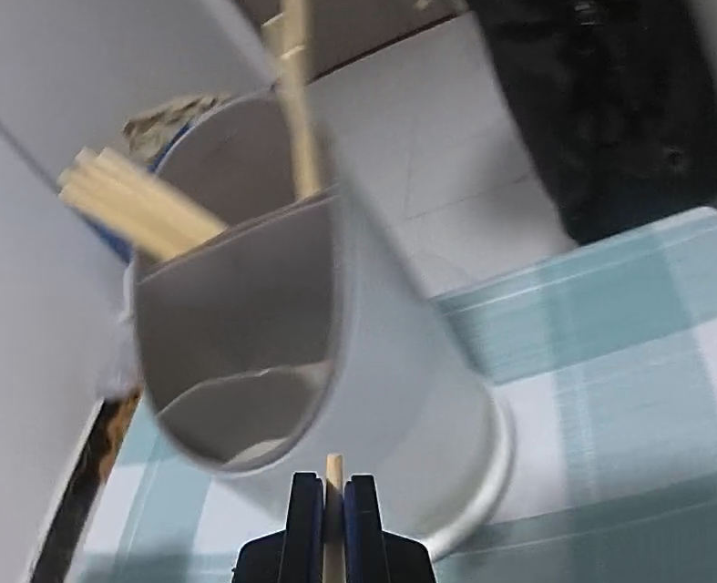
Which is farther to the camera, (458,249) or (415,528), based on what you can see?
(458,249)

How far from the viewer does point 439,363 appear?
199 mm

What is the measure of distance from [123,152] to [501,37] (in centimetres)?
149.1

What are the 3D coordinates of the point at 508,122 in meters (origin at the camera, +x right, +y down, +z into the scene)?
(0.378, -0.429, 1.338)

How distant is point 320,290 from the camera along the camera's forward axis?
198 mm

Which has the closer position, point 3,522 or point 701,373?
point 701,373

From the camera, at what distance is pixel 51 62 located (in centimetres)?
138.8

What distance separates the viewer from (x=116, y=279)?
1415 mm

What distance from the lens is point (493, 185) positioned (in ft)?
3.859

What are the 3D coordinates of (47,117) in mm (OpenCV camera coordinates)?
(-848, -503, 1333)

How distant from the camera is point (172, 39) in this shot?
1.964m

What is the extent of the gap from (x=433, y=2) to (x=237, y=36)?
2.939 feet

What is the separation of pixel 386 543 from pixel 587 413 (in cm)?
17.2

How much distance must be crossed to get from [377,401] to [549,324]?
148mm

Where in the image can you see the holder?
(319,342)

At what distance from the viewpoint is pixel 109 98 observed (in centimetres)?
157.4

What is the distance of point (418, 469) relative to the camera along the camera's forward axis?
0.193 m
